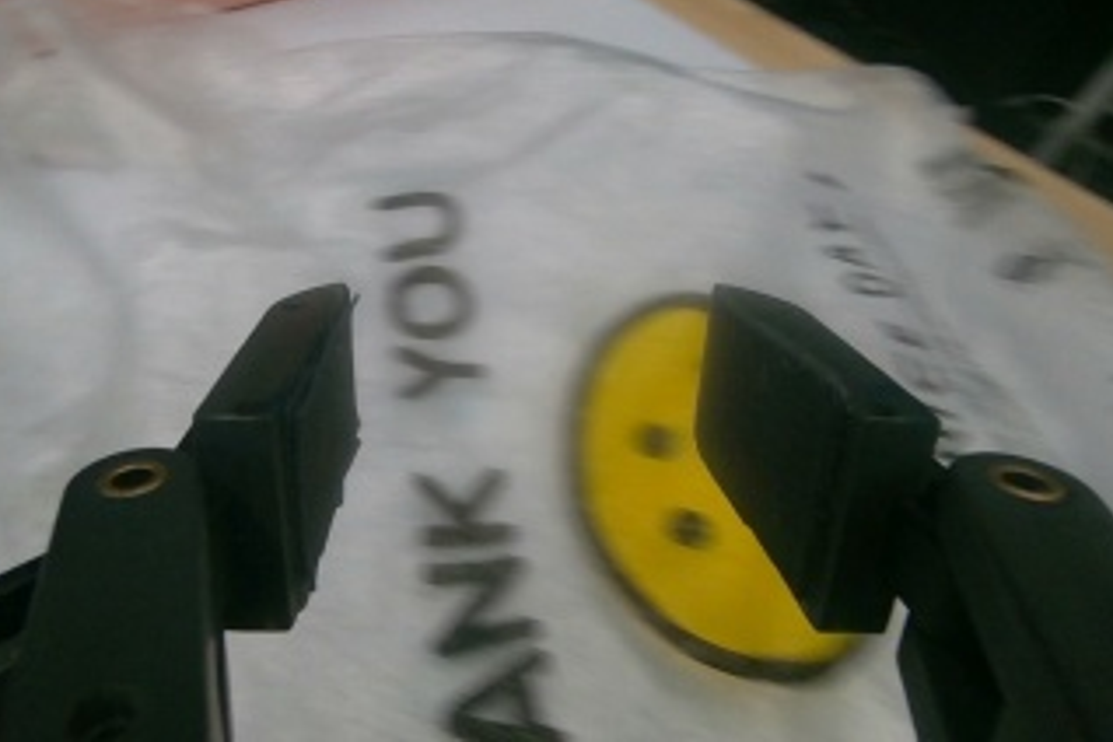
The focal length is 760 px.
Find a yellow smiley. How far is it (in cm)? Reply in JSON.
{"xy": [680, 481], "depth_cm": 22.4}
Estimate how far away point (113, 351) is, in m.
0.24
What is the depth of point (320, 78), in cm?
35.2
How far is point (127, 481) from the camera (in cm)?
6.9
